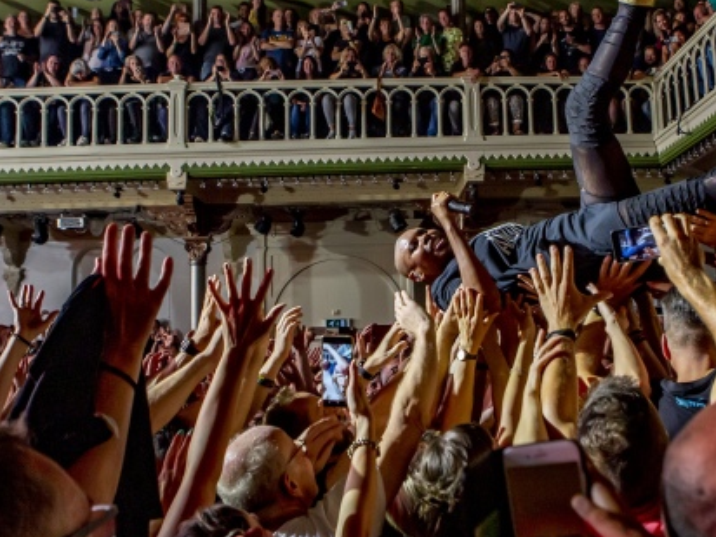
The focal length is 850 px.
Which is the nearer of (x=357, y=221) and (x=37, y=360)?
(x=37, y=360)

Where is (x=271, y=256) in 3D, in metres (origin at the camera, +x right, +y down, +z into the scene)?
(-1.32, -0.19, 13.42)

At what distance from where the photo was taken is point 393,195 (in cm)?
1162

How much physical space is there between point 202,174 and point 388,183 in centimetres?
240

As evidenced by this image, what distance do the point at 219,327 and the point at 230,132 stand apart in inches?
340

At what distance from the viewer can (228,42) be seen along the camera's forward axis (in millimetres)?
11828

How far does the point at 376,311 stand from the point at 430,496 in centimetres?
1170

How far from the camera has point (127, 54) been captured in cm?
1217

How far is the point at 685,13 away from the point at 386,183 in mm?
4918

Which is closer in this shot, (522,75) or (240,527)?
(240,527)

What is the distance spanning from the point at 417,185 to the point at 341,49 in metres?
2.21

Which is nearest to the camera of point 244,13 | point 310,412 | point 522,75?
point 310,412

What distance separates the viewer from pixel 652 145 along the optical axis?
10300mm

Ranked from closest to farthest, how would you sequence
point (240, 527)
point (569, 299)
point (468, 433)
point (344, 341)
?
1. point (240, 527)
2. point (468, 433)
3. point (569, 299)
4. point (344, 341)

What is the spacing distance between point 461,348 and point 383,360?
4.14ft

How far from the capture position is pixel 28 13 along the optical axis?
47.2 ft

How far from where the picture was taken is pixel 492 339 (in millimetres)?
2992

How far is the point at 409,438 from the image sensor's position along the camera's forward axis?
6.36 feet

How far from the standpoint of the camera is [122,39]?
12.4 m

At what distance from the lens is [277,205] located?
12.5 metres

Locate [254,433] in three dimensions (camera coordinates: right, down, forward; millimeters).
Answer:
(-230, 372, 1967)

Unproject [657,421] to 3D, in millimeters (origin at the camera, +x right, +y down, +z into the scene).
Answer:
(524, 268, 1463)

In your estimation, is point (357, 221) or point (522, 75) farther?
point (357, 221)
